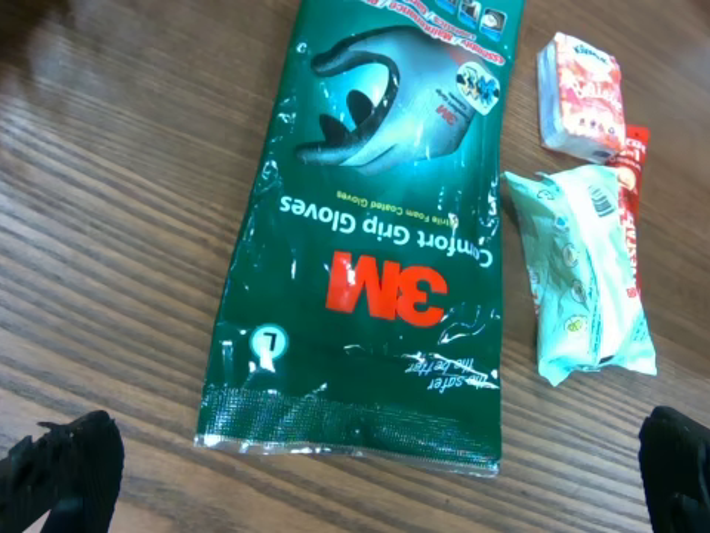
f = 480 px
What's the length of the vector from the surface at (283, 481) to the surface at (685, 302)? 28.8 cm.
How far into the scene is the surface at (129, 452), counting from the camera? 9.3 cm.
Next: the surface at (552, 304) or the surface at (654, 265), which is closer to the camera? The surface at (552, 304).
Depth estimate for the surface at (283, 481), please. 21.0 cm.
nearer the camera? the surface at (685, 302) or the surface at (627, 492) The surface at (627, 492).
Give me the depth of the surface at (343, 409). 21.2 cm.
